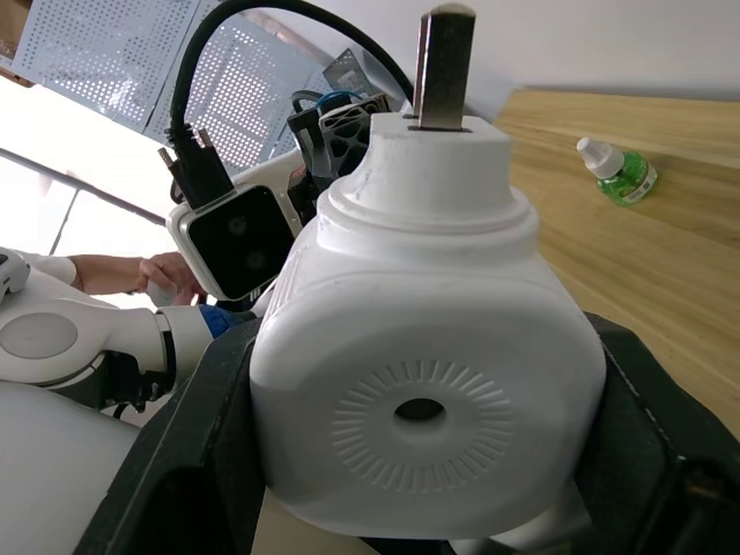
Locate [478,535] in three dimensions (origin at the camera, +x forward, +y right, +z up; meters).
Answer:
(0.083, 0.021, -0.049)

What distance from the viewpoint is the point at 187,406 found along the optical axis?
6.5 centimetres

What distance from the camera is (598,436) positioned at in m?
0.072

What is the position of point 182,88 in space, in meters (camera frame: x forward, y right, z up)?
(0.171, -0.071, 0.071)

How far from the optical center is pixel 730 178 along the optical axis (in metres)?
0.375

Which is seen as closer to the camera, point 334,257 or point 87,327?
point 334,257

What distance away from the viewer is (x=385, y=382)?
2.75 inches

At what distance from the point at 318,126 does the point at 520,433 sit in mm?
144

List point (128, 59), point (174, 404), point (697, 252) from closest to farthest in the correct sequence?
point (174, 404), point (697, 252), point (128, 59)

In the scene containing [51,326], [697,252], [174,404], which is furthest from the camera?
[697,252]

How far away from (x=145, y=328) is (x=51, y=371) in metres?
0.057

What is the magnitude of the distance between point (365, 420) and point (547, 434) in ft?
0.096

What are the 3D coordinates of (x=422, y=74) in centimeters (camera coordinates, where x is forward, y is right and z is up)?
(7.0, 0.8, 3.1)

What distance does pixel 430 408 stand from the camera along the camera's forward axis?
0.077m

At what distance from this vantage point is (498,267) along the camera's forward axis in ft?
0.221

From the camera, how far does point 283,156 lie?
0.640ft

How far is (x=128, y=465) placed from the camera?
0.197 feet

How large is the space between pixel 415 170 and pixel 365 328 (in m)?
0.024

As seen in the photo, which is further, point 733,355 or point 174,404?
point 733,355

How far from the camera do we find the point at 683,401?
0.202ft

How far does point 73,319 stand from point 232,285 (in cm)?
15.5

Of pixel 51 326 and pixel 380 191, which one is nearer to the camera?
pixel 380 191
